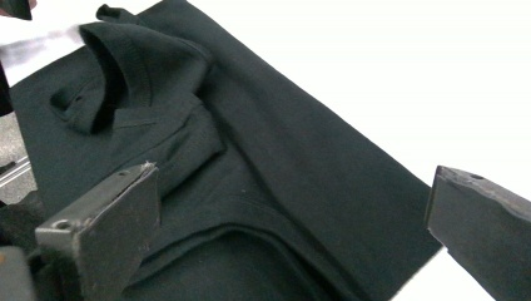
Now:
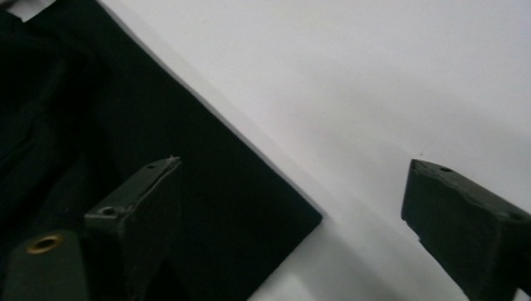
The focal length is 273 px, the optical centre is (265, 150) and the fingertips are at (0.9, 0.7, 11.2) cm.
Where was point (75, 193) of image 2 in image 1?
[240, 178]
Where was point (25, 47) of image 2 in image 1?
[175, 45]
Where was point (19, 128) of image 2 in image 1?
[177, 116]
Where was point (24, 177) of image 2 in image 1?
[187, 159]
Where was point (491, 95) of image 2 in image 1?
out of view
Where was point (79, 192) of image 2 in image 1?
[243, 177]
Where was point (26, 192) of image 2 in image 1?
[189, 173]
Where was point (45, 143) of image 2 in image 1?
[206, 131]
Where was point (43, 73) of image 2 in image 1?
[184, 69]
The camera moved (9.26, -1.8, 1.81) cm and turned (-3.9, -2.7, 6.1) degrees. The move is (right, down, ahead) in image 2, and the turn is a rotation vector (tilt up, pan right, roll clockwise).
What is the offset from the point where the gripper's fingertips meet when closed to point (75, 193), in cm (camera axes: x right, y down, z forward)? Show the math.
Same point in image 1: (240, 178)
Lens distortion: small
Corrected for the turn = (240, 178) rotated by (3.9, 2.7, -6.1) degrees = (255, 161)
Shift in x = 255 - 75 = 180 px
Pixels from centre = 255 - 265 = -10 px
Depth = (focal length * move right - pixels from centre * move ahead) / shift = (273 * 9.26 - (-10) * 1.81) / 180 = (2527.98 - (-18.1)) / 180 = 2546.08 / 180 = 14.1 cm
Right of the camera = (x - centre x) * depth / focal length = (75 - 265) * 14.1 / 273 = -9.8 cm
Down from the camera = (y - centre y) * depth / focal length = (193 - 150) * 14.1 / 273 = 2.2 cm
From the fingertips = (right, down, depth) - fingertips = (-9.8, 2.2, 14.1) - (0.9, 0.7, 11.2) = (-10.7, 1.5, 2.9) cm
Between the fingers? no
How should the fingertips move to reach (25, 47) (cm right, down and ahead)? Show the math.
Same point in image 1: (175, 45)
Lens distortion: small
Corrected for the turn = (175, 45) rotated by (3.9, 2.7, -6.1) degrees = (175, 35)
Shift in x = 175 - 25 = 150 px
Pixels from centre = 175 - 265 = -90 px
Depth = (focal length * move right - pixels from centre * move ahead) / shift = (273 * 9.26 - (-90) * 1.81) / 150 = (2527.98 - (-162.9)) / 150 = 2690.88 / 150 = 17.9 cm
Right of the camera = (x - centre x) * depth / focal length = (25 - 265) * 17.9 / 273 = -15.7 cm
Down from the camera = (y - centre y) * depth / focal length = (47 - 150) * 17.9 / 273 = -6.8 cm
From the fingertips = (right, down, depth) - fingertips = (-15.7, -6.8, 17.9) - (0.9, 0.7, 11.2) = (-16.6, -7.5, 6.7) cm
Between the fingers? no
